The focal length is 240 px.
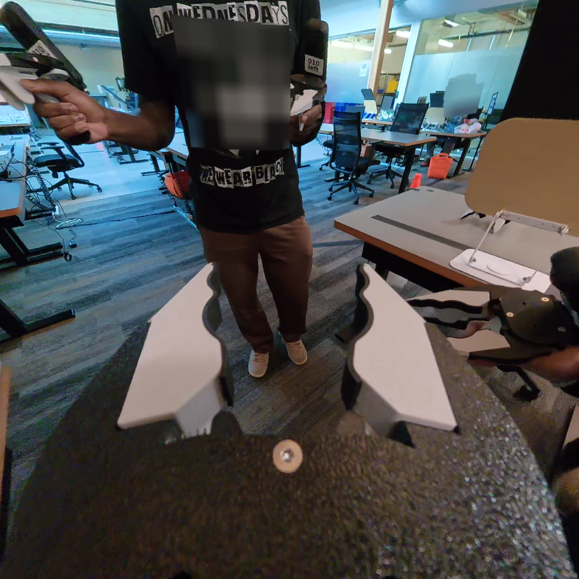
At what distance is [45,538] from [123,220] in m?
3.574

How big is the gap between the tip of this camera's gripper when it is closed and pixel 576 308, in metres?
0.288

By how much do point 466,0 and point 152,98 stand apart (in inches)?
280.24

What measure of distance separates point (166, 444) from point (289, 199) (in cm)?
83.0

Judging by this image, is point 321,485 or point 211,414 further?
point 211,414

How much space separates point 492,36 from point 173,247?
7146 millimetres

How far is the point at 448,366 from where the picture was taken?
7.4 centimetres

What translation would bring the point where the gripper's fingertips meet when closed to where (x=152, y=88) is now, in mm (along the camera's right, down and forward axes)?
(-312, -445, 402)

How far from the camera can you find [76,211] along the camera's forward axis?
311.3 cm

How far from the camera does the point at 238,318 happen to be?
1.156 meters

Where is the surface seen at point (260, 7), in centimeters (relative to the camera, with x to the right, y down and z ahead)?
(-5.7, -54.3, 46.8)

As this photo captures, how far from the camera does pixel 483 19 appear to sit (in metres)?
4.692

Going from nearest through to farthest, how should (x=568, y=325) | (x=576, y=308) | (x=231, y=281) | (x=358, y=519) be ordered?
1. (x=358, y=519)
2. (x=576, y=308)
3. (x=568, y=325)
4. (x=231, y=281)

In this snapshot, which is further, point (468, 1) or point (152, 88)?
point (468, 1)

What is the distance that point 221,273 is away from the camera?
0.951 metres

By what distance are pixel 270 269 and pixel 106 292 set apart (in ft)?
5.275

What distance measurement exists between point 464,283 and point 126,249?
2.728 meters

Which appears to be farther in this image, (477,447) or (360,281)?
(360,281)

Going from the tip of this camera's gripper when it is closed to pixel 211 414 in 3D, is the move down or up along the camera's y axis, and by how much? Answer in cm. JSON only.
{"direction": "down", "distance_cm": 5.0}

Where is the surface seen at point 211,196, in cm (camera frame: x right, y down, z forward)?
(-24.2, -28.9, 75.5)

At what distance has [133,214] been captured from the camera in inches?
120.33

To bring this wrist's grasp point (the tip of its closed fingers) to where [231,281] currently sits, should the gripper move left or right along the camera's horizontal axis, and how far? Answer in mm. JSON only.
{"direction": "left", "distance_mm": 233}

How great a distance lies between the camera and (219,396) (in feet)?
0.231

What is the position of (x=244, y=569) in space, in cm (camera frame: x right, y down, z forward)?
(-0.7, 4.3, 3.7)

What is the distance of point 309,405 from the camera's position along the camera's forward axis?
1.211 m

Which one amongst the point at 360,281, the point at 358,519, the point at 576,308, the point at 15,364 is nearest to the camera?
the point at 358,519

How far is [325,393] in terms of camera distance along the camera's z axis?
1261mm
